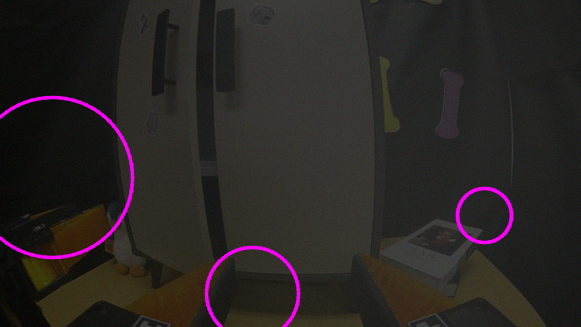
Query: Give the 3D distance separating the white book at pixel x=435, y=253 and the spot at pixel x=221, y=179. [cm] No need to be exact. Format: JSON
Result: {"answer_cm": 42}
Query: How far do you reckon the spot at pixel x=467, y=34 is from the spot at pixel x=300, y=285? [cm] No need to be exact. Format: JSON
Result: {"answer_cm": 115}
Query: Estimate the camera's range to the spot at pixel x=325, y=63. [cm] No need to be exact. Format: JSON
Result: {"answer_cm": 34}
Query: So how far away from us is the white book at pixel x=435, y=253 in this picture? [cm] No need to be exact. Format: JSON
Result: {"answer_cm": 42}
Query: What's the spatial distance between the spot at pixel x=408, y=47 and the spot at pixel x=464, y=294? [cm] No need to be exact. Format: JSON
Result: {"answer_cm": 84}
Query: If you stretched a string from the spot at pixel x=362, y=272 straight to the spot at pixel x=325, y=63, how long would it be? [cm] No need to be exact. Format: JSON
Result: {"answer_cm": 31}
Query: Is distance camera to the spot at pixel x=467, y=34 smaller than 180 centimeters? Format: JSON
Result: {"answer": true}
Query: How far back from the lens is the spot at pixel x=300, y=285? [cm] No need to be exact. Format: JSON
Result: {"answer_cm": 52}
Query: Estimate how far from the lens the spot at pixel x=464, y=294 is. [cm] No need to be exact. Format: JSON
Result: {"answer_cm": 36}
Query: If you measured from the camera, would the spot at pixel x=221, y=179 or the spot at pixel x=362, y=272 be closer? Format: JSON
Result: {"answer": "spot at pixel x=362, y=272"}
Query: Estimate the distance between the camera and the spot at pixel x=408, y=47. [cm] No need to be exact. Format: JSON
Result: {"answer_cm": 74}
